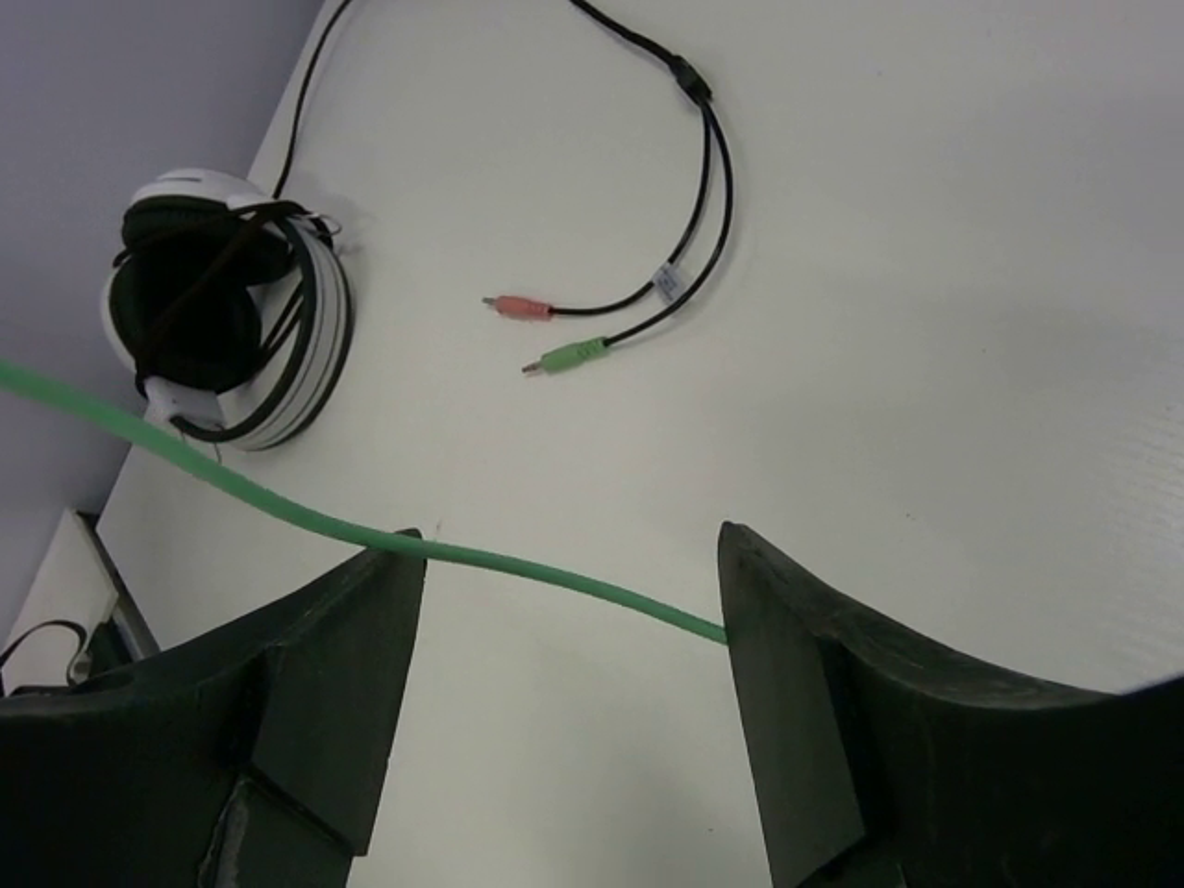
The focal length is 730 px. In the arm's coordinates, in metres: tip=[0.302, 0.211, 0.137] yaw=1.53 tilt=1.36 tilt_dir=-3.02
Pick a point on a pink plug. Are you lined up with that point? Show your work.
Pink plug: at (511, 306)
Going straight down, the gripper lands at: (792, 623)
Error right in the image ≈ -0.114 m
Error up in the image ≈ 0.162 m
Image right, in the arm's axes = (cos(yaw), sin(yaw)) = (cos(1.53), sin(1.53)) = (0.041, 0.999)
Image up, in the arm's axes = (-sin(yaw), cos(yaw)) = (-0.999, 0.041)
Move = error right * image right + error up * image up = -0.114 * (0.041, 0.999) + 0.162 * (-0.999, 0.041) = (-0.167, -0.107) m
Target = tip + move = (0.302, 0.211) + (-0.167, -0.107) = (0.135, 0.104) m
Length of the move = sqrt((-0.167)^2 + (-0.107)^2) = 0.198 m
Lined up (within 0.02 m)? 0.198 >= 0.02, so no
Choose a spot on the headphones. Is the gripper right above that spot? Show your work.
Headphones: at (211, 245)
Going straight down, the gripper lands at: (792, 623)
Error right in the image ≈ -0.325 m
Error up in the image ≈ 0.272 m
Image right, in the arm's axes = (cos(yaw), sin(yaw)) = (cos(1.53), sin(1.53)) = (0.041, 0.999)
Image up, in the arm's axes = (-sin(yaw), cos(yaw)) = (-0.999, 0.041)
Move = error right * image right + error up * image up = -0.325 * (0.041, 0.999) + 0.272 * (-0.999, 0.041) = (-0.285, -0.314) m
Target = tip + move = (0.302, 0.211) + (-0.285, -0.314) = (0.017, -0.103) m
Length of the move = sqrt((-0.285)^2 + (-0.314)^2) = 0.424 m
Lined up (within 0.02 m)? 0.424 >= 0.02, so no
